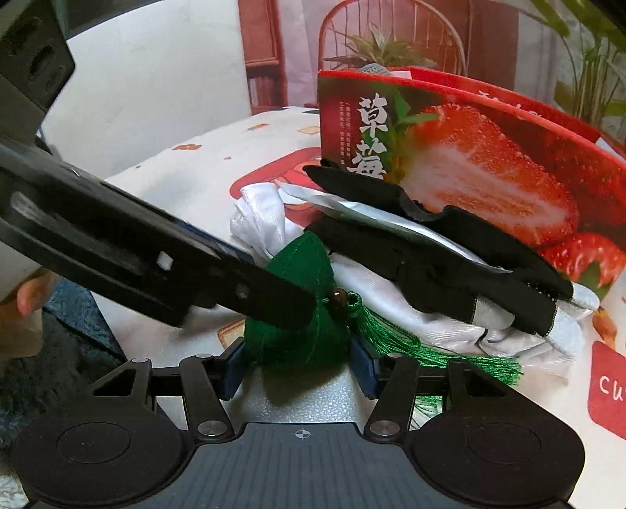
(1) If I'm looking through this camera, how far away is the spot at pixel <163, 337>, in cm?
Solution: 18.4 cm
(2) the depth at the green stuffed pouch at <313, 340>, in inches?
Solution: 5.1 in
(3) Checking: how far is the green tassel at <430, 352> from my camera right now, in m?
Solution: 0.160 m
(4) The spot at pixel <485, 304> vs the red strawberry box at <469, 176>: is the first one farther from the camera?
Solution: No
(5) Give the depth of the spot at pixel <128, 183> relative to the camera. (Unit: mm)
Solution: 390 mm
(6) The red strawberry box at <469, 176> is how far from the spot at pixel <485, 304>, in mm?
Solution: 113 mm
